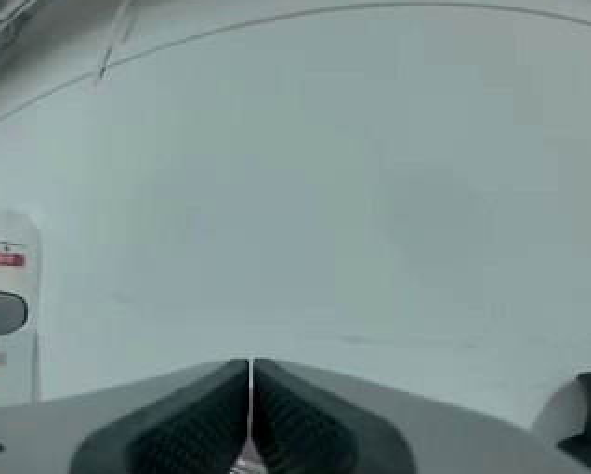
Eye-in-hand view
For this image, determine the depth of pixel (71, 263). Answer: 35.5 inches
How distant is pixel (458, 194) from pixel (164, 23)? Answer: 57.5 inches
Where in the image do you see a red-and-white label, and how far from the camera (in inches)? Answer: (0, 257), 30.3 inches
